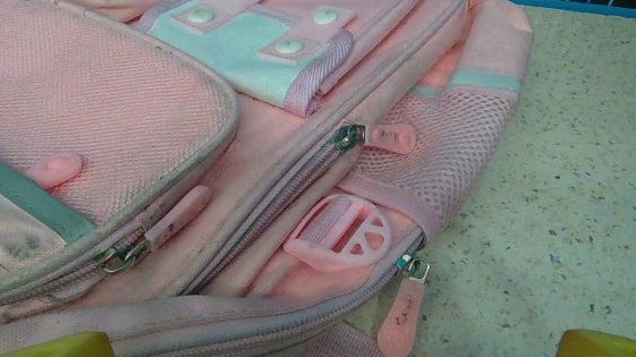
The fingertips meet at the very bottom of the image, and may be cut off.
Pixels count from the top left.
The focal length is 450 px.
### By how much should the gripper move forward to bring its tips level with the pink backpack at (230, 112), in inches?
4.3 in.

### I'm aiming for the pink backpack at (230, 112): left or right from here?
Left.

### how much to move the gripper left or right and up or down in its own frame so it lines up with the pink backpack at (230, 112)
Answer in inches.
Left 1.6 in, up 0.8 in.

